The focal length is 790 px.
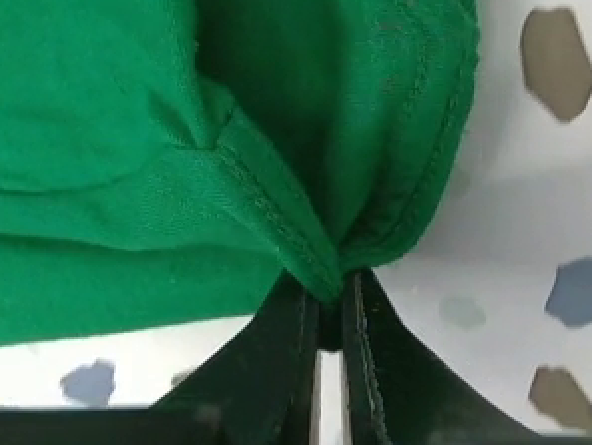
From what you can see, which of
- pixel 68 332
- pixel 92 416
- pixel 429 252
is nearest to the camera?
pixel 92 416

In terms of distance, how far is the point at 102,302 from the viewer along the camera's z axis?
0.180 metres

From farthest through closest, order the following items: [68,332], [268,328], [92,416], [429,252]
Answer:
1. [68,332]
2. [429,252]
3. [268,328]
4. [92,416]

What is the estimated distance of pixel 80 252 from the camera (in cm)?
17.6

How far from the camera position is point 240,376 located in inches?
3.58

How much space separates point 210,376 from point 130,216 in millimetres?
80

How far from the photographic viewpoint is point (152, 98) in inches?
6.04

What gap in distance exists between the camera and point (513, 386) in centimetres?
16.4

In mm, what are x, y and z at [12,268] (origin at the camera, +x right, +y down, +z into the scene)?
(-64, 10, 182)

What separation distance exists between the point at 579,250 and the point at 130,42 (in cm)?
9.5

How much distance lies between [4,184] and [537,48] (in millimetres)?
114

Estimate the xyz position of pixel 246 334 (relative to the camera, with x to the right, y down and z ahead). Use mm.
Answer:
(-7, 15, 106)

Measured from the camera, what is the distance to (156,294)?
0.574 feet

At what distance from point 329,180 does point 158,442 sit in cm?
11.5

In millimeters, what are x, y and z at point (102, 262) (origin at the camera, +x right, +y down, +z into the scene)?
(-42, 9, 175)

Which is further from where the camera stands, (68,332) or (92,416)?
(68,332)

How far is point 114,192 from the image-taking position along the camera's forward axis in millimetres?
165

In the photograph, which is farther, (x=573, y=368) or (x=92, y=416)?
(x=573, y=368)

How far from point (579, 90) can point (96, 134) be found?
0.095 metres

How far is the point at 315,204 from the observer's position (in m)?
0.149

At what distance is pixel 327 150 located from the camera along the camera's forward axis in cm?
14.6

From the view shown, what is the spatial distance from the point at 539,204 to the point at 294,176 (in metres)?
0.047
